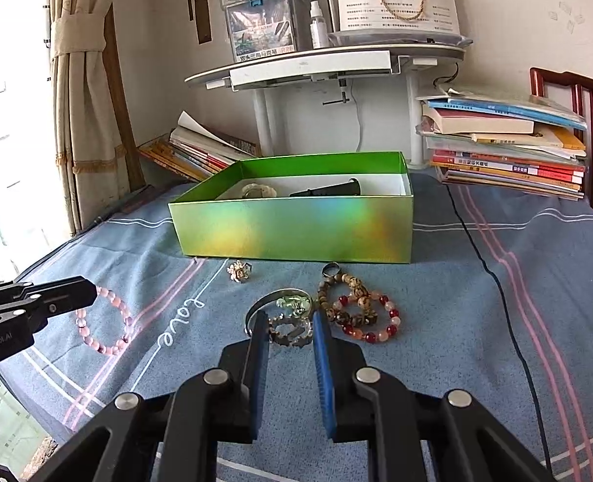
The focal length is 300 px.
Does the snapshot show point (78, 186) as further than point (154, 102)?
No

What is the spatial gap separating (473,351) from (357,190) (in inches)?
12.08

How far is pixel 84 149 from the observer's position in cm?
48.2

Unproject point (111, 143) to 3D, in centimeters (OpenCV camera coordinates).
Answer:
(-40.0, -21.2, 53.9)

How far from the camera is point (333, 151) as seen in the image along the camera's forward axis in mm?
723

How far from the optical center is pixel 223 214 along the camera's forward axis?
1.057 ft

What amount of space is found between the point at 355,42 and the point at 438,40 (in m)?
0.13

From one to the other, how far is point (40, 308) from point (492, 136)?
561 mm

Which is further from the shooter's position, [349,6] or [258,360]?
[349,6]

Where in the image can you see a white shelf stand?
(327, 67)

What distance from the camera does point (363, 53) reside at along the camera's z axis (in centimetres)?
35.2

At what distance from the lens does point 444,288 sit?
0.25 m

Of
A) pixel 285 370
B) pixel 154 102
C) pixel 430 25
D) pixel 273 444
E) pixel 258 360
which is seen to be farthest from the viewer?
pixel 154 102

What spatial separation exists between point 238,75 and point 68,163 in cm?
38.5

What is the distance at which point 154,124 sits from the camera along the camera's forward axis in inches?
27.72

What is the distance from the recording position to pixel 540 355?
0.16 m

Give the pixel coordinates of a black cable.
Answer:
(502,296)

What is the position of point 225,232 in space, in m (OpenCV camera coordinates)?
(-0.080, -0.010, 0.333)

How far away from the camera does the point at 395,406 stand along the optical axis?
6.1 centimetres
